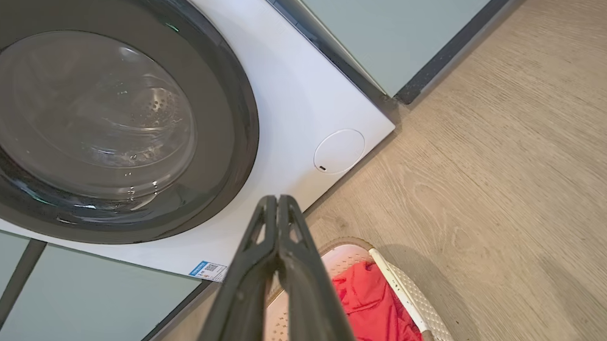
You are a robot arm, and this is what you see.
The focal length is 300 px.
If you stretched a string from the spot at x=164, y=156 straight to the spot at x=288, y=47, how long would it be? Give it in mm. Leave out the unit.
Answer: 294
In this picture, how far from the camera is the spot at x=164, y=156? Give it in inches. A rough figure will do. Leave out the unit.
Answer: 21
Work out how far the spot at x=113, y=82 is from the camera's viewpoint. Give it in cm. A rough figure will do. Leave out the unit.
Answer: 43
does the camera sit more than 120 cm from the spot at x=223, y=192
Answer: No
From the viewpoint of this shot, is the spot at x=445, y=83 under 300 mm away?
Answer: No
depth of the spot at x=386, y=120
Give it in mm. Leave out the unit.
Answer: 620
